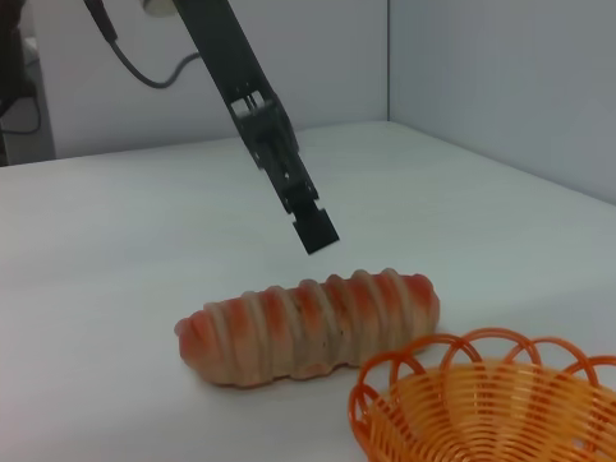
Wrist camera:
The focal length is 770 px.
Which is nearest the camera out of the loaf at x=307, y=323 and the point at x=267, y=204? The loaf at x=307, y=323.
Depth of the point at x=449, y=24 from the viewer? I need it in centimeters. 86.0 cm.
In this picture, how far from the camera is the point at x=164, y=64? I need it in centimeters. 90.7 cm.
Work out how far the point at x=437, y=61 is from the camera's viewpoint. I need it in centimeters. 89.2 cm.
What's the camera depth reading for the point at x=61, y=391? I need it in centimeters. 42.1 cm.
When you look at this photo, can you tell me which of the two, the point at x=482, y=165 or the point at x=464, y=303, is positioned farther away from the camera that took it? The point at x=482, y=165.
